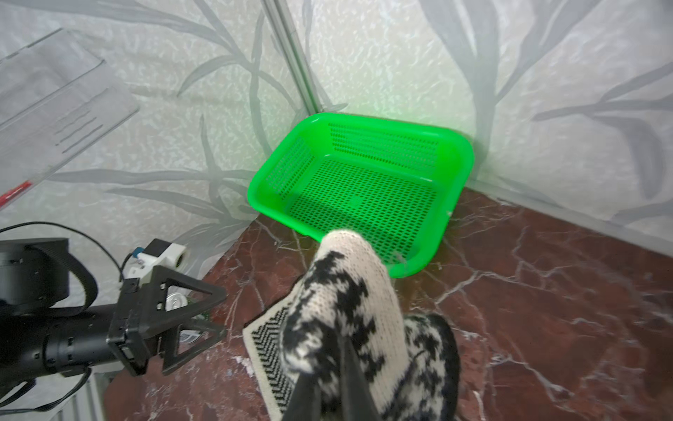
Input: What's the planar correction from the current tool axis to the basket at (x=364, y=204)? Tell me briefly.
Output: Shift 6.9 centimeters right and 11.6 centimeters down.
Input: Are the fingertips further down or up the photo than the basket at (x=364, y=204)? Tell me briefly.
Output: In the photo, the fingertips appear further down.
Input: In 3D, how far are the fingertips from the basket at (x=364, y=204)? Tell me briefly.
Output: Distance is 40.6 centimeters.
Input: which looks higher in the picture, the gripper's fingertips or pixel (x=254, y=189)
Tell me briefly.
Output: In the picture, pixel (x=254, y=189) appears higher than the gripper's fingertips.
